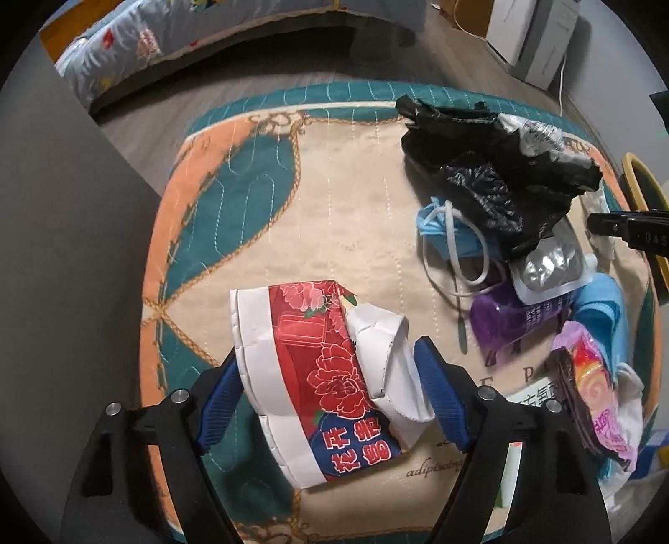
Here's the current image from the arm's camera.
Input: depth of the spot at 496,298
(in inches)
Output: 4.5 inches
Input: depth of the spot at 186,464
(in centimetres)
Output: 4.1 centimetres
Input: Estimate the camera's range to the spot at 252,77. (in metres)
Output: 0.619 metres
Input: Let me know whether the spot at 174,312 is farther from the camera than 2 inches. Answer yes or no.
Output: yes
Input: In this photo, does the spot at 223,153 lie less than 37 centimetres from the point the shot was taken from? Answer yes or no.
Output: yes
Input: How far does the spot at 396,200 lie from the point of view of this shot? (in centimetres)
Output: 16.2 centimetres
